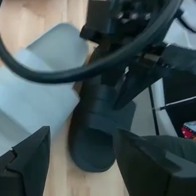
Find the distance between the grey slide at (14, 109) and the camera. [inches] 7 in.
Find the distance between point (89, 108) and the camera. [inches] 11 in.
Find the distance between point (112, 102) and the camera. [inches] 11 in.
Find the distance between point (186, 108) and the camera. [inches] 90 in.
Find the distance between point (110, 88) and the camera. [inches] 11 in.
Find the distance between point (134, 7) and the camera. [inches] 8 in.
